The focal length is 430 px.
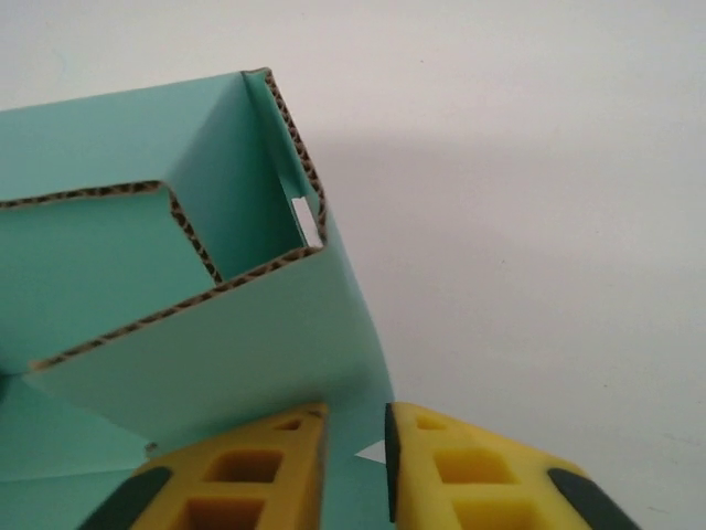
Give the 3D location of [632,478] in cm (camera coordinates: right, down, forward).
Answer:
(12.4, 9.6, 19.1)

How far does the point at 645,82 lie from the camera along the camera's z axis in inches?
11.80

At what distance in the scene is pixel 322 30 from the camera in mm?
380

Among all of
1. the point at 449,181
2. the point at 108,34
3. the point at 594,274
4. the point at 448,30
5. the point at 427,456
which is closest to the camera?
the point at 427,456

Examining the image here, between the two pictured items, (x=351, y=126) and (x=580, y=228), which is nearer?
(x=580, y=228)

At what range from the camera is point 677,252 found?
23.8 centimetres

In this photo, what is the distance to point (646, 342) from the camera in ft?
0.71

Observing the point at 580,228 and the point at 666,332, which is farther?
the point at 580,228

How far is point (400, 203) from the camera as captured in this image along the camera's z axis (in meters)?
0.28

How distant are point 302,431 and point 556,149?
27.1 centimetres

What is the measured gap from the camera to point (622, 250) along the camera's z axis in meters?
0.24

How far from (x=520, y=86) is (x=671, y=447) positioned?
24.6 centimetres

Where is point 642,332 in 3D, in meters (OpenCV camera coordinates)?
(0.148, 0.035, 0.220)

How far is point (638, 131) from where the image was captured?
280 mm

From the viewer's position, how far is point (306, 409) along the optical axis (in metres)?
0.09

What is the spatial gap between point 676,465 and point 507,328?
0.303ft
